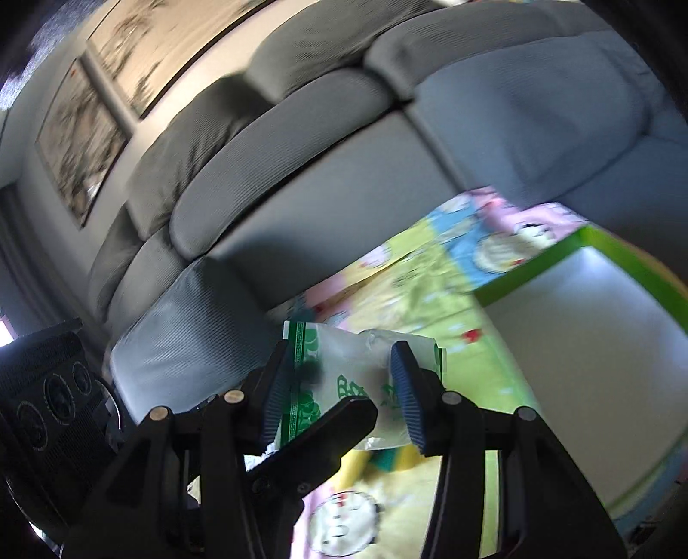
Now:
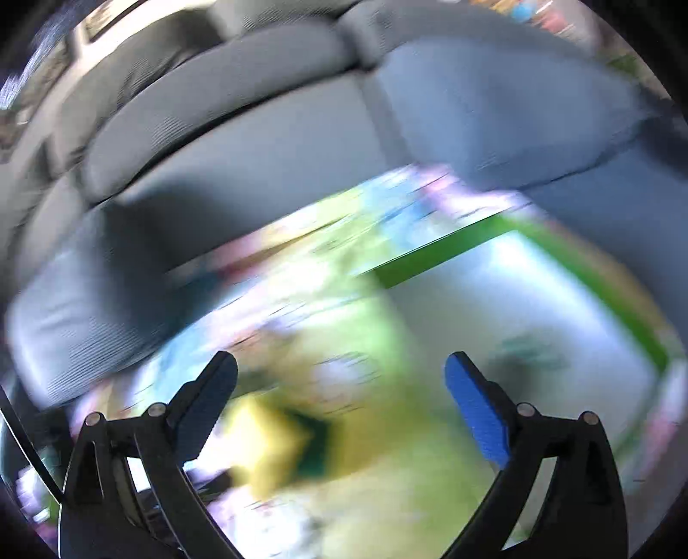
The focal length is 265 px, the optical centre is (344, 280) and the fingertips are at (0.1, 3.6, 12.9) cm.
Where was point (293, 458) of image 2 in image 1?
[364, 451]
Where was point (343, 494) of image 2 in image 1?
[404, 484]
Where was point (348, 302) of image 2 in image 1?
[428, 324]
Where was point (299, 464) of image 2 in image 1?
[370, 458]
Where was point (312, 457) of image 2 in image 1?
[382, 453]
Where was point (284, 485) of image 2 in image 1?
[358, 477]
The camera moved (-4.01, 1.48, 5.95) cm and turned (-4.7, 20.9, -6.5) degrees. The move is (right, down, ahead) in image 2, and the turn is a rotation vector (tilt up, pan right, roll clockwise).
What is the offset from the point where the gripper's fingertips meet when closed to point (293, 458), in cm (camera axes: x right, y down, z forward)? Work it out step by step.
In image 1: (364, 451)
Lens distortion: too large to triangulate
Depth ≈ 16.8 cm
Right of the camera ≈ -3.9 cm
Down from the camera ≈ 13.8 cm
From the fingertips = (right, down, depth) - fingertips = (-3.9, 13.8, 16.8) - (0.1, 3.6, 12.9) = (-4.0, 10.2, 3.9) cm
Would closing now pinch that exact spot? no
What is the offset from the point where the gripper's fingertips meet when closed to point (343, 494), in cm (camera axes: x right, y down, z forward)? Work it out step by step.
In image 1: (404, 484)
Lens distortion: too large to triangulate
Depth ≈ 16.5 cm
Right of the camera ≈ -0.1 cm
Down from the camera ≈ 17.6 cm
From the fingertips = (right, down, depth) - fingertips = (-0.1, 17.6, 16.5) - (0.1, 3.6, 12.9) = (-0.2, 14.0, 3.6) cm
Would closing now pinch that exact spot? no
